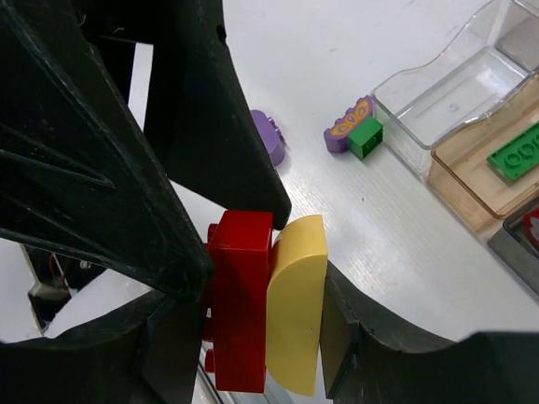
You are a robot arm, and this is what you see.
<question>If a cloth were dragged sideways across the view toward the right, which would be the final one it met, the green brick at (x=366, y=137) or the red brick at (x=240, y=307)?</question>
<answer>the green brick</answer>
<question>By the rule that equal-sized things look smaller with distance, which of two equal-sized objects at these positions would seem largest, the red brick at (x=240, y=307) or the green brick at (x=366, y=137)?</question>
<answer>the red brick</answer>
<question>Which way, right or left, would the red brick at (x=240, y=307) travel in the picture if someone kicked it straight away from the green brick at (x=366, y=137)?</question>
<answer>left</answer>
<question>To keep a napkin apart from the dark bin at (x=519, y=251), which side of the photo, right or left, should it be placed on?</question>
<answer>left</answer>
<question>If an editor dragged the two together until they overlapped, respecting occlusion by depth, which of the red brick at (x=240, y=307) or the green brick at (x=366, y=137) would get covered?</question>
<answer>the green brick</answer>
